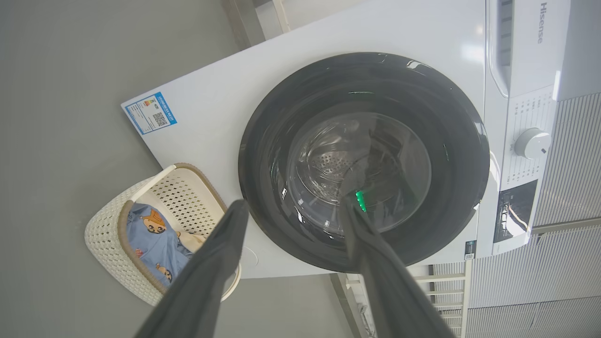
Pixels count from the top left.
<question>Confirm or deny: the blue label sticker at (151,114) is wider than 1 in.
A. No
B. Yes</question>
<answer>B.</answer>
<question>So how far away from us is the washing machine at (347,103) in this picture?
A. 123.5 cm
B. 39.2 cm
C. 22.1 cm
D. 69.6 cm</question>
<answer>B.</answer>
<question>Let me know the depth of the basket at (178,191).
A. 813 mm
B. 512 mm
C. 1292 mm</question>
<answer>B.</answer>
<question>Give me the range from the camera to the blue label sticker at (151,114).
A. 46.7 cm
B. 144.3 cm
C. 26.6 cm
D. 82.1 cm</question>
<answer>A.</answer>
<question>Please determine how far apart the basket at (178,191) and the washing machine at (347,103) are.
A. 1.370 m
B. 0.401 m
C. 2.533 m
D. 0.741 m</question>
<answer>B.</answer>
